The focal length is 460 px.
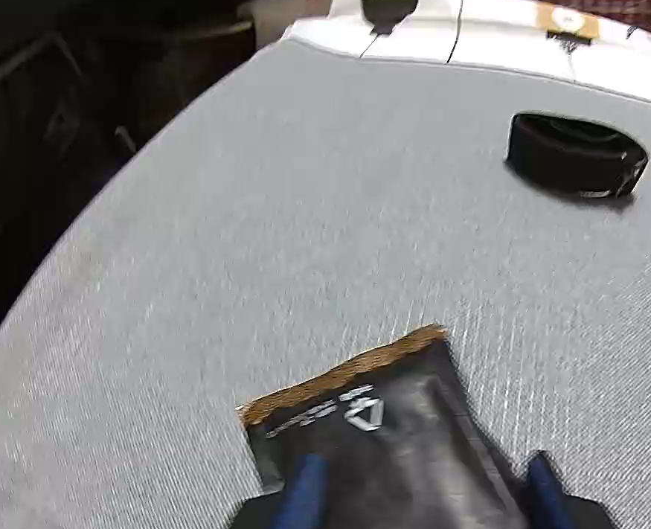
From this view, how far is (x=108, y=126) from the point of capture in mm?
411

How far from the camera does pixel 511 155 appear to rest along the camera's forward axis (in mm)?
212

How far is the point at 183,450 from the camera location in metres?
0.134

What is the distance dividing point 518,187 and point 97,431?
0.672 feet

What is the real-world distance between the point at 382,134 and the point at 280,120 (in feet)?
0.197

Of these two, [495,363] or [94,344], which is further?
[94,344]

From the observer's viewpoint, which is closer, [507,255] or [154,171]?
[507,255]

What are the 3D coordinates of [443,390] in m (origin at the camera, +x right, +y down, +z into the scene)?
(0.034, 0.037, 0.128)

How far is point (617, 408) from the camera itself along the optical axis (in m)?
0.118

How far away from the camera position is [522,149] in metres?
0.201

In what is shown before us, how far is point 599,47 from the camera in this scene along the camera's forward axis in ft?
1.043

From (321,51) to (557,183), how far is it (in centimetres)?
22.6

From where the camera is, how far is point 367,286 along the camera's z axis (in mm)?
169

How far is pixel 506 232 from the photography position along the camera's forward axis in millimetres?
180

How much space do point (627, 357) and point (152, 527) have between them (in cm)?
16.7

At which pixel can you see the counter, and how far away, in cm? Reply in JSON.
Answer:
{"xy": [648, 344], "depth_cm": 13.2}

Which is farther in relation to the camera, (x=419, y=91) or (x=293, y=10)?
(x=293, y=10)

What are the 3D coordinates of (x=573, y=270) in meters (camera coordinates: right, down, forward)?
(0.096, 0.000, 0.161)
